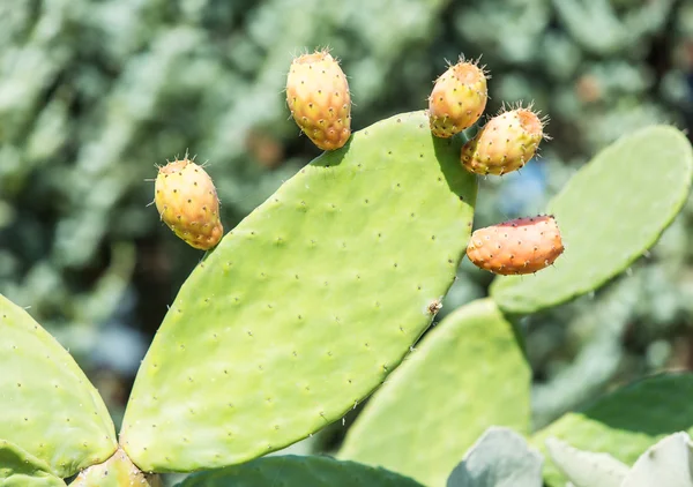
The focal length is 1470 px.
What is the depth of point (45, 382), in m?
1.057
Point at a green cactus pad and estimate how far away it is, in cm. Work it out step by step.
Location: (304, 302)
Opposite edges: (144, 469), (456, 140)
Size in pixels = √((456 − 144)² + (469 − 140)²) = 453 px
Physical size ≈ 33.8 cm
Distance = focal length × physical size ÷ size in pixels = 1470 × 33.8 ÷ 453 = 109.7 cm
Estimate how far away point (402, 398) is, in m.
1.378
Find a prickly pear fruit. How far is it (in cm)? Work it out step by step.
Location: (320, 99)
Opposite edges: (307, 54), (334, 149)
Size in pixels = √((334 − 307)² + (149 − 54)²) = 99 px
Physical size ≈ 7.1 cm
Distance = focal length × physical size ÷ size in pixels = 1470 × 7.1 ÷ 99 = 105.4 cm
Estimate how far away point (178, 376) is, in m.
1.088
